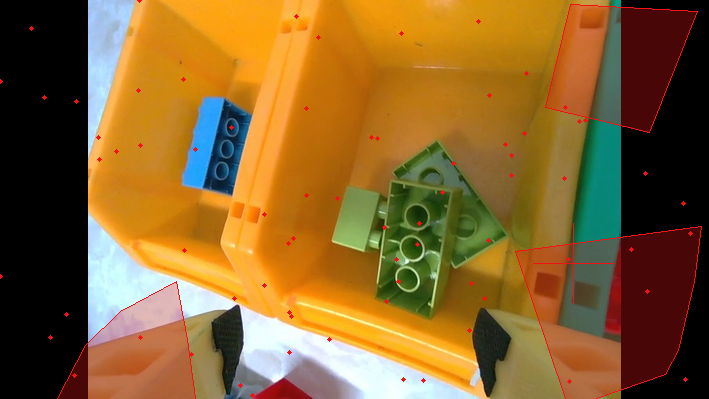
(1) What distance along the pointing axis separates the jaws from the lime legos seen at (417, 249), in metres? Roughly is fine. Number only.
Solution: 0.07
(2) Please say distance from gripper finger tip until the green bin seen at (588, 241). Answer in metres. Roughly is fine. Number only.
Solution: 0.07
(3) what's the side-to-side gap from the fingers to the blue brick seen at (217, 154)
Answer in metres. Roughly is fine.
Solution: left by 0.10
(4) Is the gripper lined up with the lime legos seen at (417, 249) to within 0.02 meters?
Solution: no
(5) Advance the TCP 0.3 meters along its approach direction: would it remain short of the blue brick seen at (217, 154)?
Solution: no
